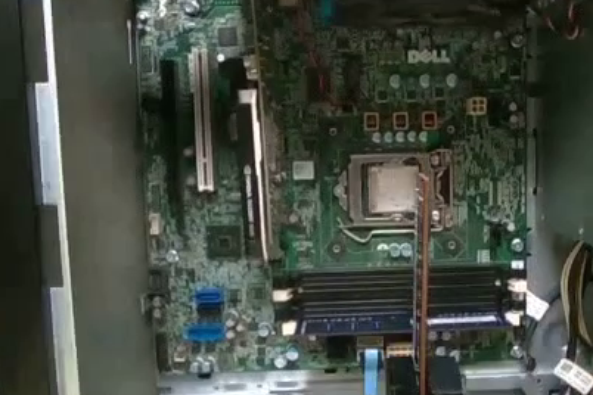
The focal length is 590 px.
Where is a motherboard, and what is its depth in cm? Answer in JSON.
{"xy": [294, 126], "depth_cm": 37.1}
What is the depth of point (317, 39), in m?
0.37
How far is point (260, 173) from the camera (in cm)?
30.2
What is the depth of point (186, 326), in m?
0.38
